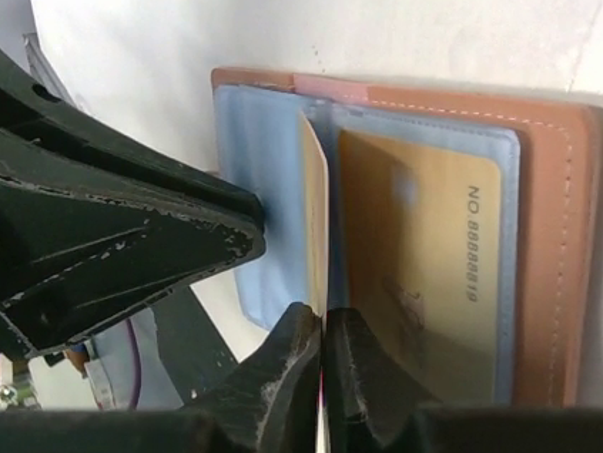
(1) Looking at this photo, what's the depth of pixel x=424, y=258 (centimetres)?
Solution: It's roughly 13.0 centimetres from the lens.
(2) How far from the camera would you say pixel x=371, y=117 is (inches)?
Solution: Close to 5.3 inches.
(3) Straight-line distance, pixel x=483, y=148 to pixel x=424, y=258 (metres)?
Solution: ~0.033 metres
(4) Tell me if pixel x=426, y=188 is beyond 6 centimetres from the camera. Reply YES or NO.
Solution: YES
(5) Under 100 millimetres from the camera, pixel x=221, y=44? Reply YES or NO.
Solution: NO
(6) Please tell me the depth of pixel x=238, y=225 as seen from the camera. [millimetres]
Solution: Depth: 182 millimetres.
